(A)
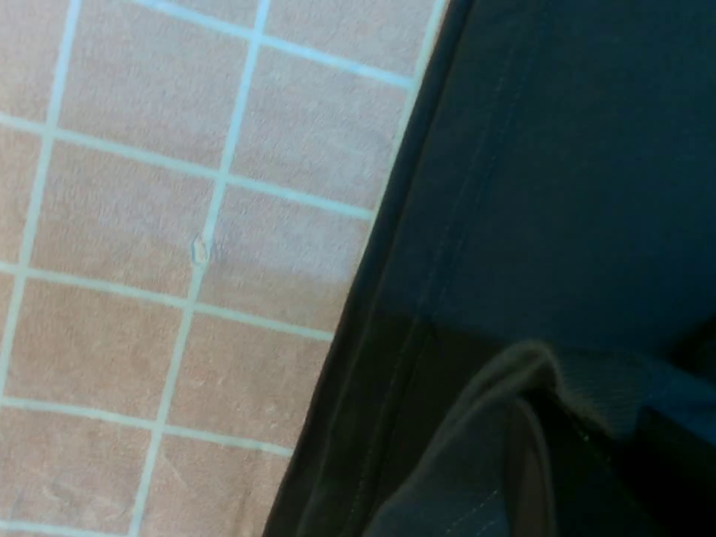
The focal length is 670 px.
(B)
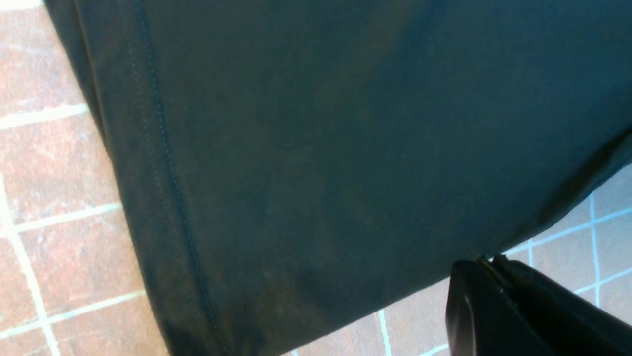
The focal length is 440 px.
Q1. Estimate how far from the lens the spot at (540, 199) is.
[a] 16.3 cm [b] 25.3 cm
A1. b

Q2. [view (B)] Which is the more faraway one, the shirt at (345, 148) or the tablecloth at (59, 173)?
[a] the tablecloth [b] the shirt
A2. b

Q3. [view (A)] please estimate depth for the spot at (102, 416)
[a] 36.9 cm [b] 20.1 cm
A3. b

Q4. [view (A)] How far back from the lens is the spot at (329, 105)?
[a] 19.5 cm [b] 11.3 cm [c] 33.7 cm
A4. a

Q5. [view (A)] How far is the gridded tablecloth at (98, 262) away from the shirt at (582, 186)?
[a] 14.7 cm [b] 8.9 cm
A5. a

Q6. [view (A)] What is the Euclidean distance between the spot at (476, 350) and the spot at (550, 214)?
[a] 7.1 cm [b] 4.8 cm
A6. b

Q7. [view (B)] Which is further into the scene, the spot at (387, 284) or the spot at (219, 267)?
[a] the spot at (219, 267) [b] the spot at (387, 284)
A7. b

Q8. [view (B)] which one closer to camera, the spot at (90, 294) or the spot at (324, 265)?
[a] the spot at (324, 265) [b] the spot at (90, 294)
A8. b

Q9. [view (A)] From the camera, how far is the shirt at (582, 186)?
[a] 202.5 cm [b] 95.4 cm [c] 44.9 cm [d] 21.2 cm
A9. d

